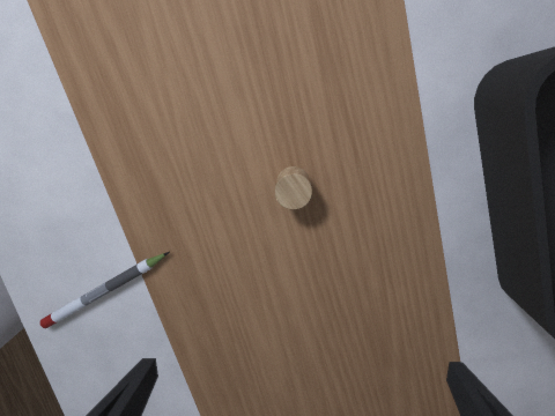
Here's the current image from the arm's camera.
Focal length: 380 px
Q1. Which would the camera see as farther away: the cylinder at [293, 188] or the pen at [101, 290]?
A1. the pen

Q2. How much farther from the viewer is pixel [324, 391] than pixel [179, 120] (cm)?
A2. 6.5 centimeters

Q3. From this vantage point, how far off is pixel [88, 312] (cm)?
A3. 33.1 centimeters

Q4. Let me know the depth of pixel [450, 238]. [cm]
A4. 30.0 centimeters

